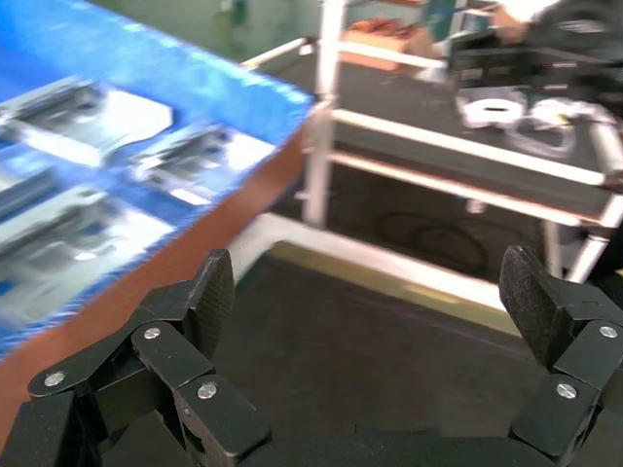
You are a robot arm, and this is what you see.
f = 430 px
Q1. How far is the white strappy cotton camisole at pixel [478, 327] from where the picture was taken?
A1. I can't find the white strappy cotton camisole in this picture.

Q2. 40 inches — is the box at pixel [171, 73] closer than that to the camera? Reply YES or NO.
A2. YES

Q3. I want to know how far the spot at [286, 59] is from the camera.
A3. 58.9 inches

